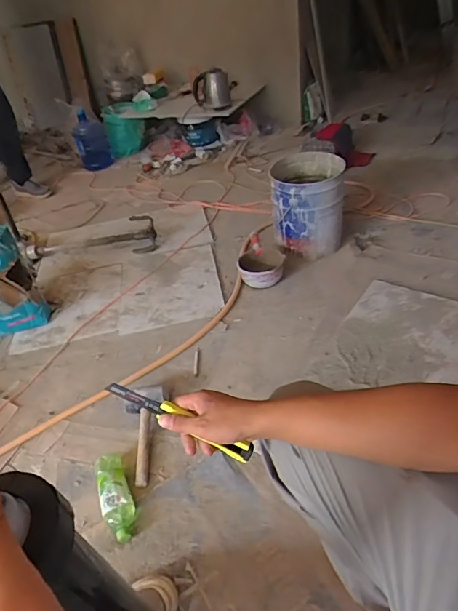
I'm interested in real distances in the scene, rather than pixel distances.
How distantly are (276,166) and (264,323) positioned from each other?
25.30 inches

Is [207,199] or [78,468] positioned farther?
[207,199]

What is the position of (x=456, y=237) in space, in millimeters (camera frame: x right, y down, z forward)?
(900, -268, 1683)

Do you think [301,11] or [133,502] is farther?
[301,11]

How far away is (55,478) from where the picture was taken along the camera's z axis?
111.6 cm

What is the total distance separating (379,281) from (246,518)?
0.94 meters

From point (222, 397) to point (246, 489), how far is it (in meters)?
0.54

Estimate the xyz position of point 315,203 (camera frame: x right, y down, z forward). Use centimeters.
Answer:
(31.4, -37.0, 154.4)

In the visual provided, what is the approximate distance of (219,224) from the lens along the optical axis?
6.428 feet

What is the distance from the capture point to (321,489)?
0.55m

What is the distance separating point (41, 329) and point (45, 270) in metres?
0.40

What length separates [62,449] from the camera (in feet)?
3.85

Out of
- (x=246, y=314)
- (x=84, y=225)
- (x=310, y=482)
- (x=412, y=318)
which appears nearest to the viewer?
(x=310, y=482)

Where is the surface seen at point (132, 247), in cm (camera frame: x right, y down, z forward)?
(-42.4, -25.5, 187.8)

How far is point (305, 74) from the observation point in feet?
7.85

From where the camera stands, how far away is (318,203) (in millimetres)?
1550

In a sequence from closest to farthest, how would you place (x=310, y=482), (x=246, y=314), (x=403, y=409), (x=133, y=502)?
(x=403, y=409) < (x=310, y=482) < (x=133, y=502) < (x=246, y=314)

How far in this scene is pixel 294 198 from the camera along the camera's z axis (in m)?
1.53

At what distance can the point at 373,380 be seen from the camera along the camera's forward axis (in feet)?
3.88

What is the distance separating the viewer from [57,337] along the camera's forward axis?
150.9cm

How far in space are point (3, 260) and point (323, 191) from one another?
1121 millimetres

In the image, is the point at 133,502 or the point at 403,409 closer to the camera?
the point at 403,409

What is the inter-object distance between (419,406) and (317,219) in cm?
119.6
